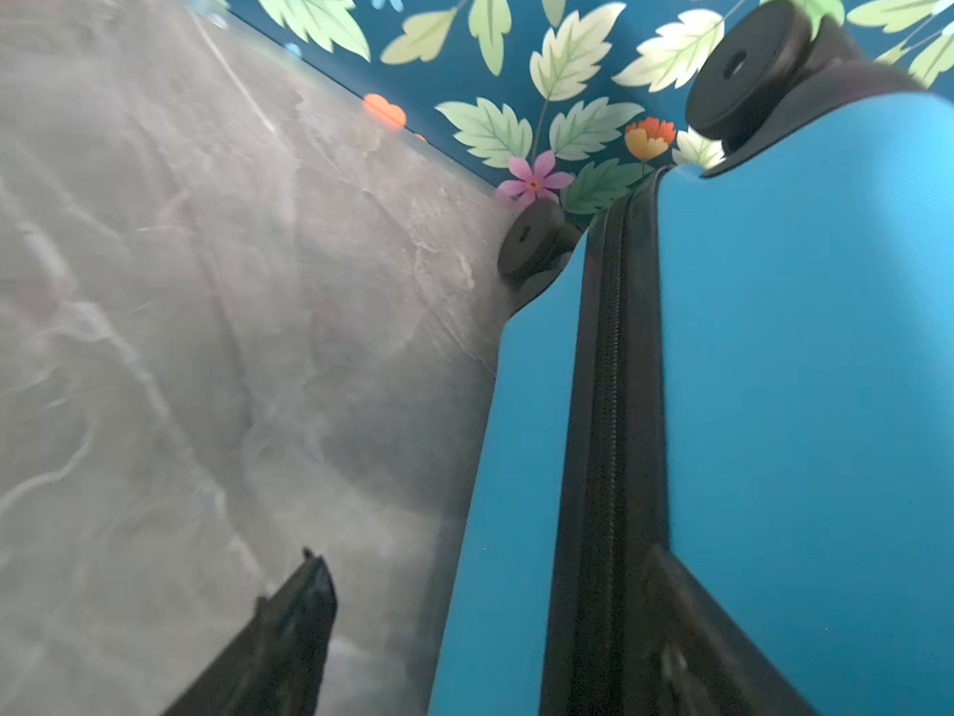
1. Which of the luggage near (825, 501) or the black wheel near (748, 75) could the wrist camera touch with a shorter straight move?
the luggage
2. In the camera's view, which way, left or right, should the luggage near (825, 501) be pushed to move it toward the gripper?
left
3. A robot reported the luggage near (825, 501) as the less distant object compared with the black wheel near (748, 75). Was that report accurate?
yes
